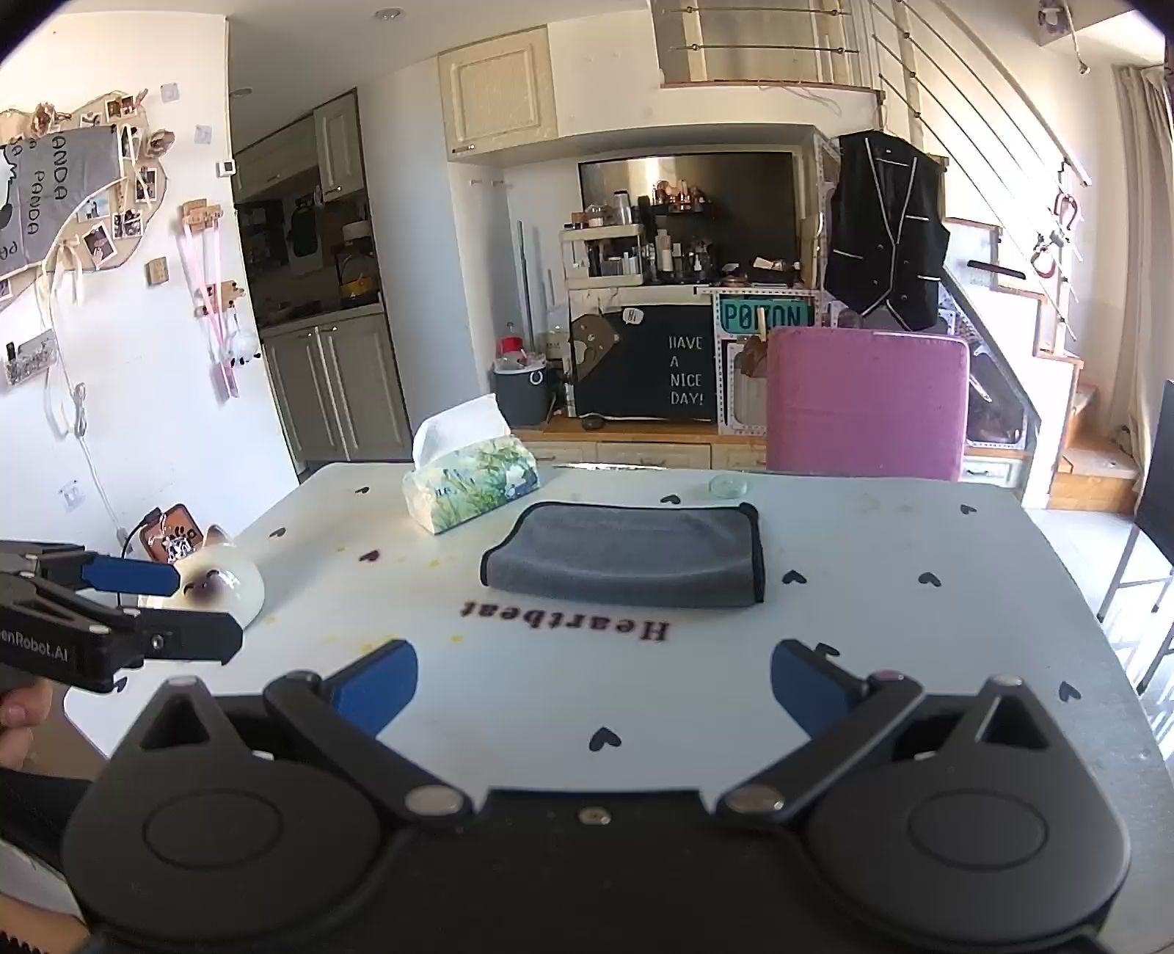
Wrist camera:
The real width of the floral tissue pack @ (462, 478) is roughly 17.6 centimetres.
Of the floral tissue pack @ (462, 478) and the grey towel @ (695, 558), the one sitting further away is the floral tissue pack.
Between the grey towel @ (695, 558) and the floral tissue pack @ (462, 478), the distance is 32.3 centimetres.
